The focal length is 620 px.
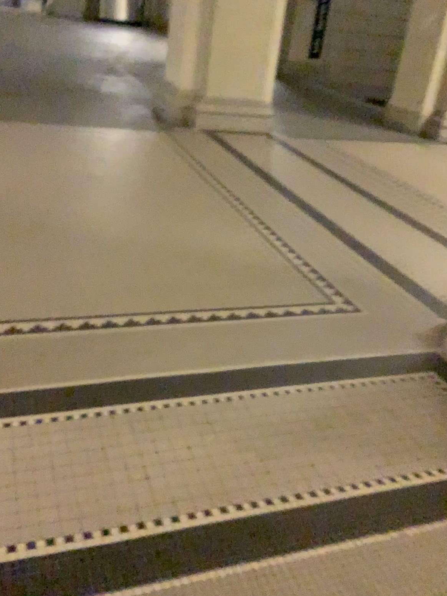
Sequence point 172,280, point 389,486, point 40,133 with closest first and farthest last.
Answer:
point 389,486, point 172,280, point 40,133

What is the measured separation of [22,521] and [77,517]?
12cm

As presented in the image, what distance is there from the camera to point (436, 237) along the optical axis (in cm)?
355

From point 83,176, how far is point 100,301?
1.64 m

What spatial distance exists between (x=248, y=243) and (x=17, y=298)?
48.6 inches

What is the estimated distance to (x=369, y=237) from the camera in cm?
343

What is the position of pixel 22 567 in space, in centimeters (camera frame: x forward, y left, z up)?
(129, 41, -55)

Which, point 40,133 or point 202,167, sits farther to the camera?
point 40,133

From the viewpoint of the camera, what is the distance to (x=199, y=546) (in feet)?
4.57

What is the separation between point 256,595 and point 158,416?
0.62 meters

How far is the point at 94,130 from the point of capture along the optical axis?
4.86 metres

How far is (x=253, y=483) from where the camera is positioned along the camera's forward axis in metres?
1.59

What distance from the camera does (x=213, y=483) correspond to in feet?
5.15

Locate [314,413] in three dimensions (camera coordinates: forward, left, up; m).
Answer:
(1.89, -0.28, -0.35)

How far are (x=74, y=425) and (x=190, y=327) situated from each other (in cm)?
67

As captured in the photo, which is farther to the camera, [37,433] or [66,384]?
[66,384]

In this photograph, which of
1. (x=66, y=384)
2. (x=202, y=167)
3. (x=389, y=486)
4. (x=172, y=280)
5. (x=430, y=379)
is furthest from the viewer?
(x=202, y=167)

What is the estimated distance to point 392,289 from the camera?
2796mm

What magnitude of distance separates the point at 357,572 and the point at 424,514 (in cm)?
28

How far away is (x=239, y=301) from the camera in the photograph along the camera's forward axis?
8.21 ft

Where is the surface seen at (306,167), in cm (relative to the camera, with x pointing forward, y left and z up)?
(464, -62, 98)

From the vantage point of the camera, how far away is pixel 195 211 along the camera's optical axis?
3456 mm

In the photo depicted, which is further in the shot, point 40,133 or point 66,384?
point 40,133
